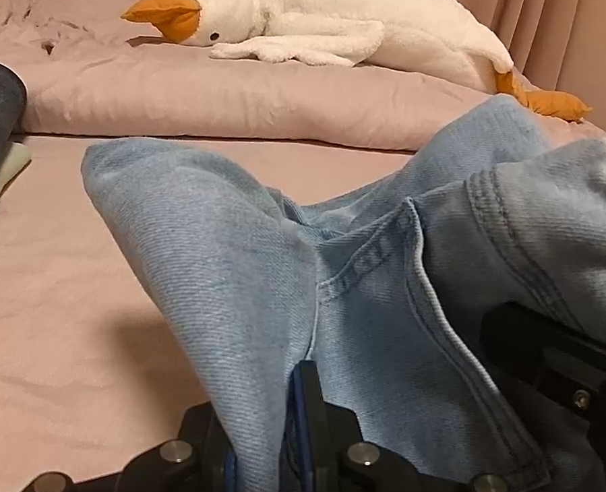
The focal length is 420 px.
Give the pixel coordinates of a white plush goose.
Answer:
(342, 23)

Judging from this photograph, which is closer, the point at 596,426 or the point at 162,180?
the point at 596,426

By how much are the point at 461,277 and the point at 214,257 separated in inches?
3.01

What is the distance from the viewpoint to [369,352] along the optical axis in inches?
5.49

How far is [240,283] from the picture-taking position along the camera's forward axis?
114 millimetres

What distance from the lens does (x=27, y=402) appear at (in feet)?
0.576

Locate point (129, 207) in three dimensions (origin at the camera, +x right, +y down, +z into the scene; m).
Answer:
(-0.055, -0.013, 0.124)

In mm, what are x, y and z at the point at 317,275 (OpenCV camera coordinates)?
(6, 11, 155)

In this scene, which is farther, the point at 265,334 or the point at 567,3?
the point at 567,3

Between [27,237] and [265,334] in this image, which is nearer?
[265,334]

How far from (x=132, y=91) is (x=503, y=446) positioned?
0.431m

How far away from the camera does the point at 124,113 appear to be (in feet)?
1.280

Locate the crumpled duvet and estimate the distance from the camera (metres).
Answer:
[208, 91], 0.407 metres

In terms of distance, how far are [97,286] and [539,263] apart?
0.831 ft

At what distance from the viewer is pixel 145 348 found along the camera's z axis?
22.5 cm

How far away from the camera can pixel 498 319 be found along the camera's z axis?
0.117 m

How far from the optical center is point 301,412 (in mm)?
93

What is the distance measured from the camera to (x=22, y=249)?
0.860 feet

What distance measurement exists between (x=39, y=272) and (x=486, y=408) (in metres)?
0.281
